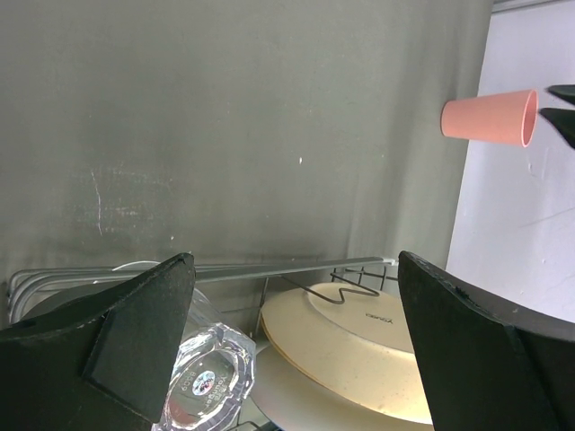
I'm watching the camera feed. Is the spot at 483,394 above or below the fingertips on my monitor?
The spot at 483,394 appears below the fingertips in the camera image.
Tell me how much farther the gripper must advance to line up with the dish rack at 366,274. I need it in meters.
The dish rack at 366,274 is 0.177 meters ahead.
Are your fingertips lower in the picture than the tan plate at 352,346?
No.
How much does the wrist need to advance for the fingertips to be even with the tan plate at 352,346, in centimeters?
Around 0.7 centimeters forward.
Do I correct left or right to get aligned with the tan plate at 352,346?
That's right.
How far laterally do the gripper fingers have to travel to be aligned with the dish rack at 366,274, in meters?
Looks like 0.102 meters right.
